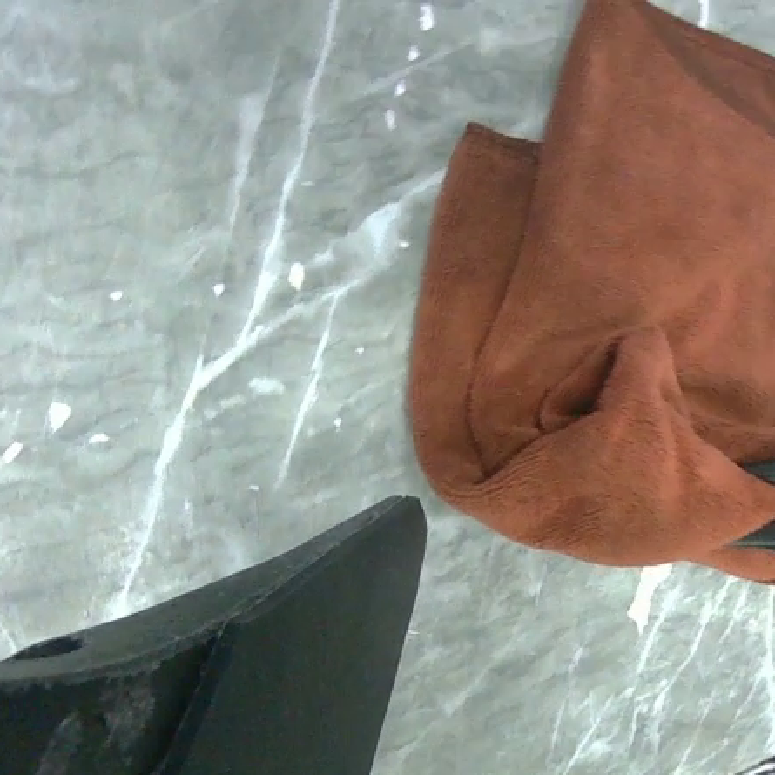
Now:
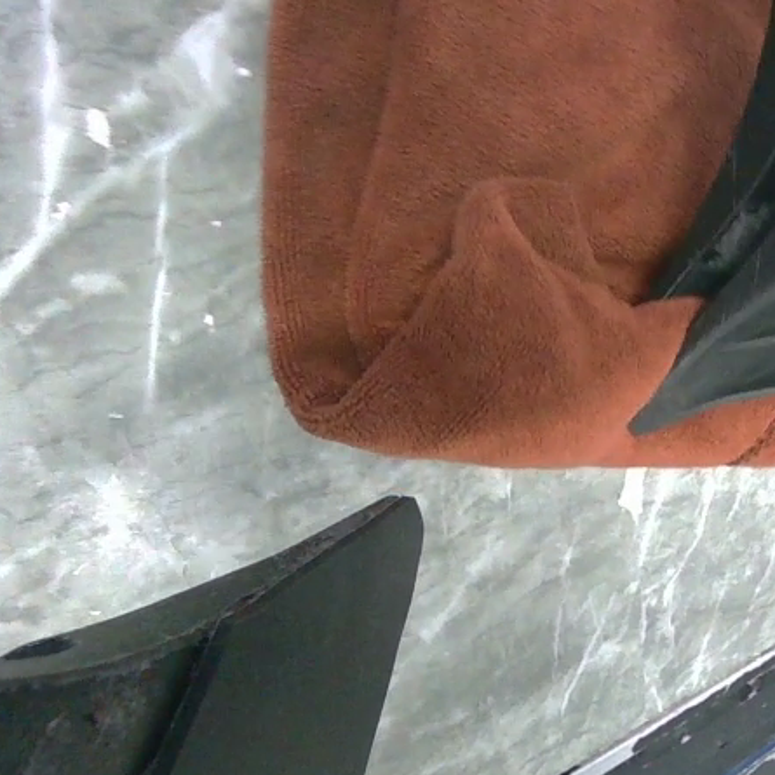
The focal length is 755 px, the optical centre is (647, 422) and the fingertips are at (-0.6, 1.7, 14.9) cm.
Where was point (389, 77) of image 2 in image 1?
[519, 251]
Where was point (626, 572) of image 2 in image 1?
[624, 677]
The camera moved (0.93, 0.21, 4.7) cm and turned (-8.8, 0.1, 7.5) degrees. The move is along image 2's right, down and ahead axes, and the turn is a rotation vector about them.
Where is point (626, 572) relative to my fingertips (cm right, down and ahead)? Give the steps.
Match in image 1: (624, 677)
Lens distortion: small, but the parallax is too slight for a reliable depth
Depth ≈ 29.3 cm
Right of the camera = (x - centre x) * depth / focal length = (626 - 647) * 29.3 / 755 = -0.8 cm
Down from the camera = (y - centre y) * depth / focal length = (572 - 422) * 29.3 / 755 = 5.8 cm
Offset = (right, down, depth) - fingertips = (-0.8, 5.8, 29.3) - (-0.6, 1.7, 14.9) = (-0.2, 4.1, 14.4) cm
Would closing now pinch that exact spot? no
